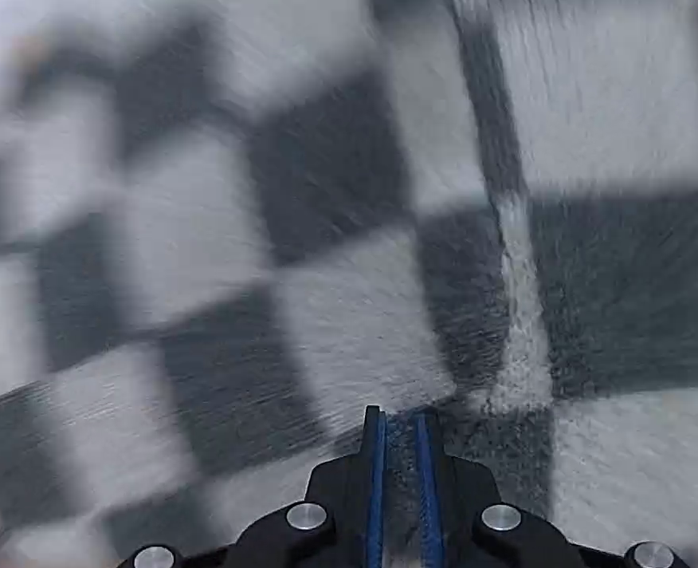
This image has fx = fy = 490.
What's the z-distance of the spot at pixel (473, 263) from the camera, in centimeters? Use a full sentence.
Along the camera's viewing axis, the spot at pixel (473, 263) is 13.2 cm out.
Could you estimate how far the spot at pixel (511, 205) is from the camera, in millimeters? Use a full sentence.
The spot at pixel (511, 205) lies at roughly 126 mm from the camera.
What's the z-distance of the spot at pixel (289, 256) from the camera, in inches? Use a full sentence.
The distance from the camera to the spot at pixel (289, 256) is 6.0 in.
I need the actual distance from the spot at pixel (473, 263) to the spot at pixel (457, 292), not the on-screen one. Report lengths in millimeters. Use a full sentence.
The actual distance between the spot at pixel (473, 263) and the spot at pixel (457, 292) is close to 9 mm.
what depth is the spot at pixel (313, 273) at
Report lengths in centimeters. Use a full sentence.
In camera coordinates, the spot at pixel (313, 273) has a depth of 15.0 cm.
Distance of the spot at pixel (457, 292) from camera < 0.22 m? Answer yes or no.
Yes
